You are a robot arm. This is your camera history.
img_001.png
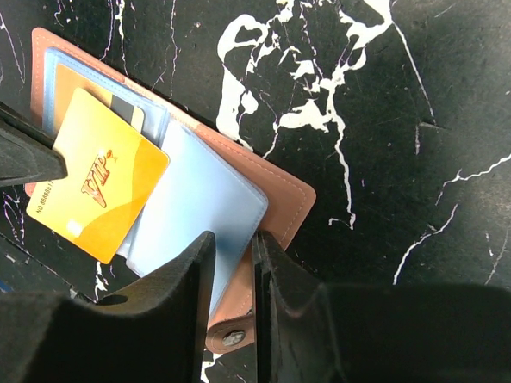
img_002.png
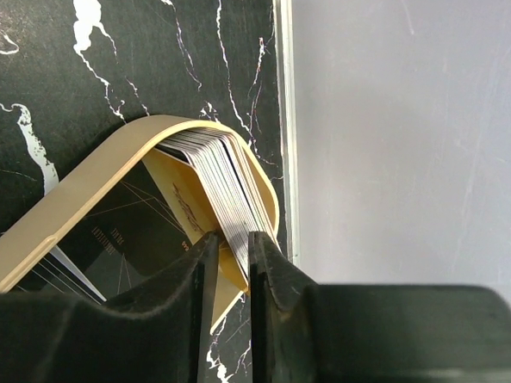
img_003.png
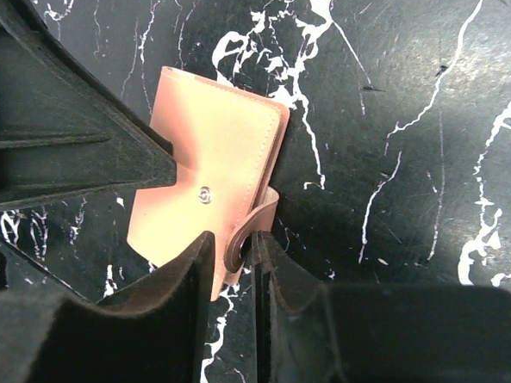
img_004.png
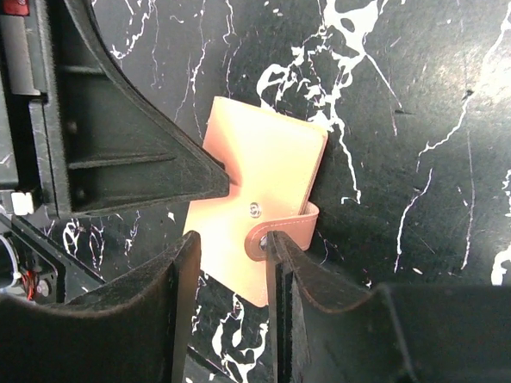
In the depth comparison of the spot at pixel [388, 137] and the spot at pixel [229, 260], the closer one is the spot at pixel [388, 137].
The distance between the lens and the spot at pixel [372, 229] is 7 inches.
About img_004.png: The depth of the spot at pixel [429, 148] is 6 inches.
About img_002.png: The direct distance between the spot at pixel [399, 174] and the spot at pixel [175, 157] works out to 7 inches.
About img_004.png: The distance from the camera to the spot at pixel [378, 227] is 7 inches.
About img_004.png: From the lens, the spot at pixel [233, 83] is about 8 inches away.
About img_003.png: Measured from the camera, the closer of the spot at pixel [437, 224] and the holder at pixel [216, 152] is the spot at pixel [437, 224].
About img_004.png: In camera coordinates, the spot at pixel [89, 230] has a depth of 13 inches.
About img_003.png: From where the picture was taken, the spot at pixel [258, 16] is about 6 inches away.
